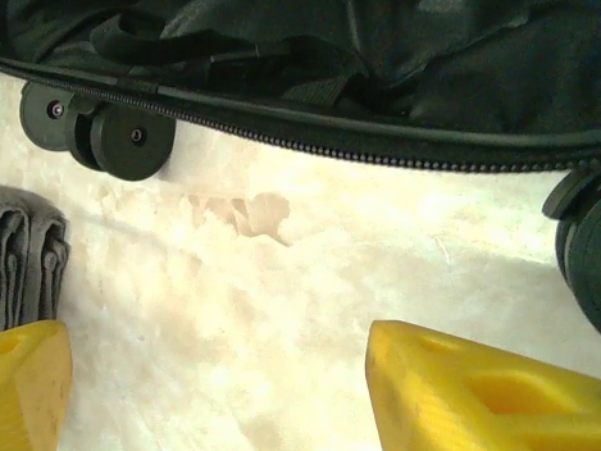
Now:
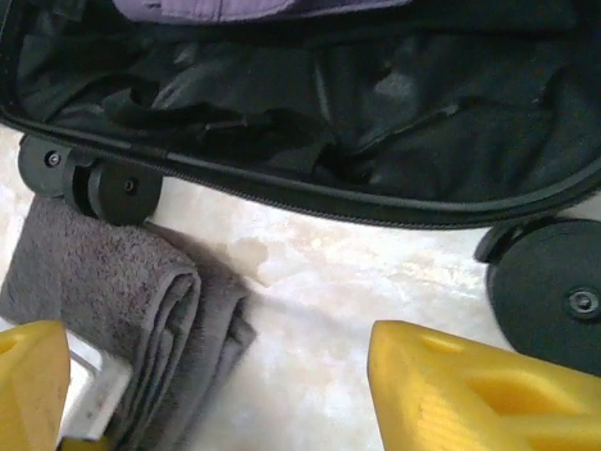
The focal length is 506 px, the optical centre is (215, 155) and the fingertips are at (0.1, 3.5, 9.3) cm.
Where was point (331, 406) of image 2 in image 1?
[360, 383]
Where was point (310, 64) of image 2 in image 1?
out of view
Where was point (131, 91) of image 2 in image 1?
[120, 18]
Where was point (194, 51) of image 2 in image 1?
out of view
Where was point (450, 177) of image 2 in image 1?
[521, 104]
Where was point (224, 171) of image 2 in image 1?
[224, 105]
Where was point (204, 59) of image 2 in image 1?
out of view
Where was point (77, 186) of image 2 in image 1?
[80, 138]
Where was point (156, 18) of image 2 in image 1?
out of view
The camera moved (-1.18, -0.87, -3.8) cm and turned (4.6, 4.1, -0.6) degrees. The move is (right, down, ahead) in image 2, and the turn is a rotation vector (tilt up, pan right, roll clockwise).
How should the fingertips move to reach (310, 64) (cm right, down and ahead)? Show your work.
Same point in image 1: out of view, so can't triangulate
Depth ≈ 28.5 cm
Right of the camera = (x - centre x) * depth / focal length = (310 - 215) * 28.5 / 506 = 5.4 cm
Down from the camera = (y - centre y) * depth / focal length = (64 - 155) * 28.5 / 506 = -5.1 cm
Offset = (right, down, depth) - fingertips = (5.4, -5.1, 28.5) - (0.1, 3.5, 9.3) = (5.3, -8.6, 19.2) cm
Between the fingers? no
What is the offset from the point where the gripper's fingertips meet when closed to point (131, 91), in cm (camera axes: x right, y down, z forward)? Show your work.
Same point in image 1: (120, 18)
Lens distortion: small
Corrected for the turn = (120, 18) rotated by (-4.6, -4.1, 0.6) degrees = (85, 58)
Shift in x = 85 - 131 = -46 px
Pixels from centre = 85 - 215 = -130 px
Depth = (focal length * move right - pixels from centre * move ahead) / shift = (506 * (-1.18) - (-130) * (-3.8)) / (-46) = (-597.08 - 494) / (-46) = -1091.08 / (-46) = 23.7 cm
Right of the camera = (x - centre x) * depth / focal length = (131 - 215) * 23.7 / 506 = -3.9 cm
Down from the camera = (y - centre y) * depth / focal length = (91 - 155) * 23.7 / 506 = -3.0 cm
Offset = (right, down, depth) - fingertips = (-3.9, -3.0, 23.7) - (0.1, 3.5, 9.3) = (-4.0, -6.5, 14.4) cm
Between the fingers? no
